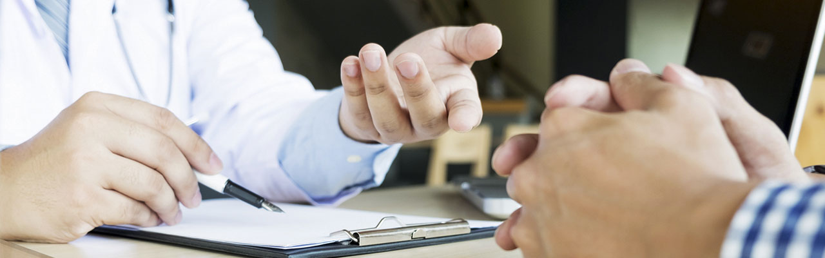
[INFO] dist the clipboard metal clip at (404, 231) to pixel (117, 109): 9.8 inches
[INFO] dist the black pen at (232, 186) to the white paper at (280, 226): 2.4 inches
[INFO] dist pixel (492, 211) to pixel (223, 116): 15.7 inches
